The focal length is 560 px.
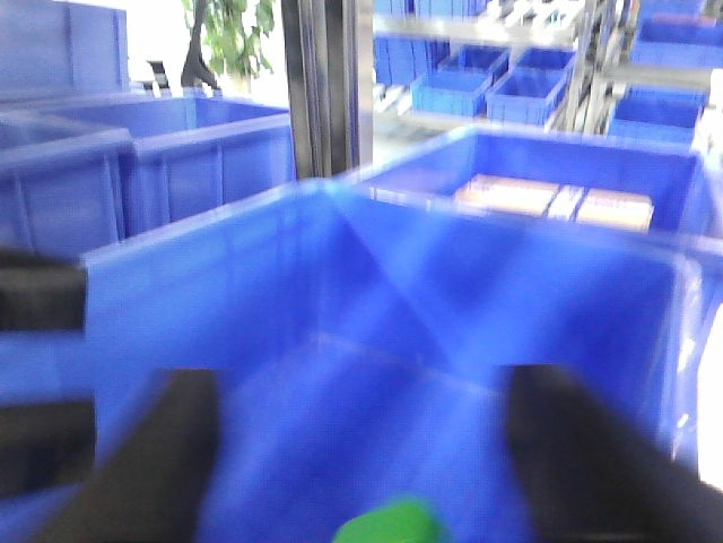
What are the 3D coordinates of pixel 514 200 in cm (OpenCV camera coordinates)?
(21.0, -7.0, 77.6)

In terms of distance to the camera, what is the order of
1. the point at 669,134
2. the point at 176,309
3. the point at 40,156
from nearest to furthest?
the point at 176,309 < the point at 40,156 < the point at 669,134

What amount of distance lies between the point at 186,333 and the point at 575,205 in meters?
0.559

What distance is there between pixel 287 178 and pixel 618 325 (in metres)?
0.530

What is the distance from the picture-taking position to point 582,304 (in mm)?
427

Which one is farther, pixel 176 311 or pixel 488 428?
pixel 488 428

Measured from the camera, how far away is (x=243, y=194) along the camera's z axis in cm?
74.4

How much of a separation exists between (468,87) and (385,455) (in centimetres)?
226.1

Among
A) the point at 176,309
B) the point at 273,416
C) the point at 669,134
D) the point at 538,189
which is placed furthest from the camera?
the point at 669,134

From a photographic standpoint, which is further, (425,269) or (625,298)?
(425,269)

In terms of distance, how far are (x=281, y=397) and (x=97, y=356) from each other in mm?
174

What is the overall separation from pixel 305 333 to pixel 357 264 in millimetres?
84

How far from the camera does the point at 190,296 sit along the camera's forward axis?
380 mm

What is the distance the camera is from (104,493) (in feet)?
0.242

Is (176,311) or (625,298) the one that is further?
(625,298)

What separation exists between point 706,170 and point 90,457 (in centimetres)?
68.8

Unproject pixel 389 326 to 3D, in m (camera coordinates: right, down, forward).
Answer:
(0.024, 0.069, 0.517)

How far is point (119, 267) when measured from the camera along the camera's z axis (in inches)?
12.86

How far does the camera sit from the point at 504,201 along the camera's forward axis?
773 mm

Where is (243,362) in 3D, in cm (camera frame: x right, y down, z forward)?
(-9.6, 8.9, 45.1)

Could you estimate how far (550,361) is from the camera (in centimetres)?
45.4

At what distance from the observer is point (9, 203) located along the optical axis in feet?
1.521

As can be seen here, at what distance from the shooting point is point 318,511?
1.201 ft
